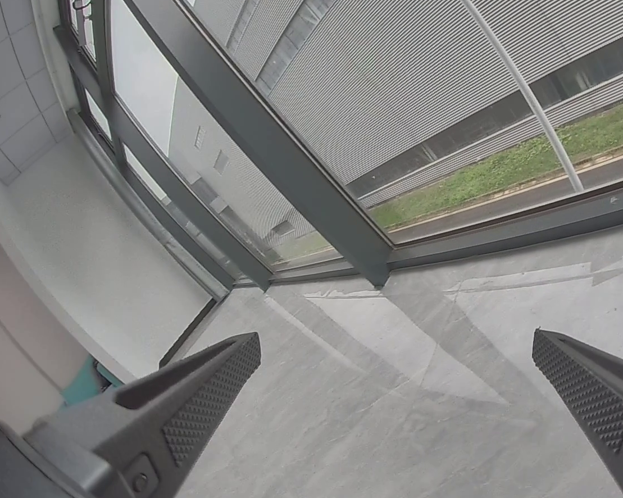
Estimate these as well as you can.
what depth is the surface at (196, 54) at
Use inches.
34.0 inches.
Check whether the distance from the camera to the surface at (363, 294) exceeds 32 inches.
Yes.
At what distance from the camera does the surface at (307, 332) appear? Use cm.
139.3 centimeters.
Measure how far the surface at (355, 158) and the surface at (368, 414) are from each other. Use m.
0.751 meters.
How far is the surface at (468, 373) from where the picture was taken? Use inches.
22.5 inches.
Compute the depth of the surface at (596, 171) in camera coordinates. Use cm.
43.6 centimeters.
